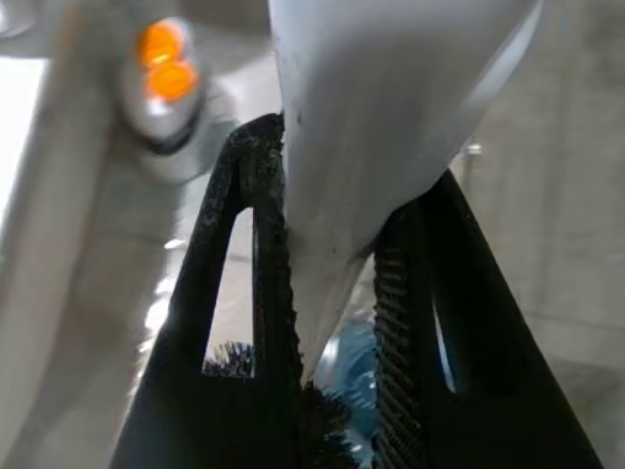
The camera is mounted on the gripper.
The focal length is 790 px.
**Question:** For this image, determine the depth of the spot at pixel (x=548, y=178). Give it in cm.
**Answer:** 78.7 cm

**Question:** Say whether the spot at pixel (x=63, y=340) is located less than 100 cm from the camera that shot this.
**Answer:** yep

**Question:** Which is farther from the spot the photo was taken from, the spot at pixel (x=243, y=187) or the spot at pixel (x=114, y=321)?
**Answer:** the spot at pixel (x=114, y=321)

**Question:** How far into the scene is the spot at pixel (x=5, y=43), counting from the camera (cm)?
**Answer:** 34.4 cm

**Question:** How much distance separates the camera from the spot at pixel (x=587, y=316) (cm)?
**Answer:** 77.3 cm

**Question:** What's the 3D distance the spot at pixel (x=243, y=187) to the spot at pixel (x=63, y=340) (cm)?
**Answer:** 68.1 cm

**Question:** What's the camera depth reading for the spot at pixel (x=63, y=438) (cm)?
**Answer:** 72.2 cm

